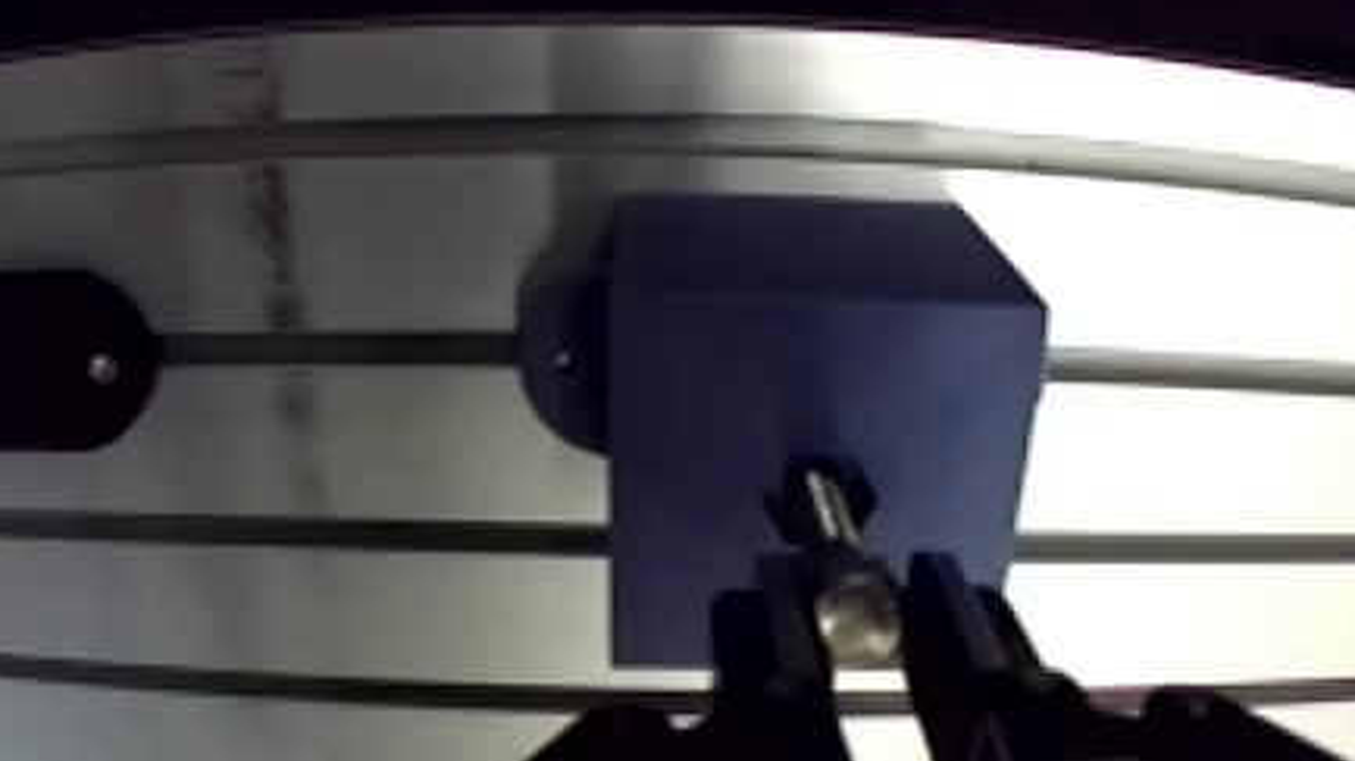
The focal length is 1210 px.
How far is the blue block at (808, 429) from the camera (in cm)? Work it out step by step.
Physical span: about 7.3 cm
Edges: (608, 433), (1027, 425)
Apparent span = sqrt((1027 - 608)^2 + (433 - 425)^2) = 419 px
Distance = focal length * physical span / apparent span = 1210 * 7.3 / 419 = 21.1 cm
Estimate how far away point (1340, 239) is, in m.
0.253
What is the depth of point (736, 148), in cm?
25.3
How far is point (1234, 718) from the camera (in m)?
0.125
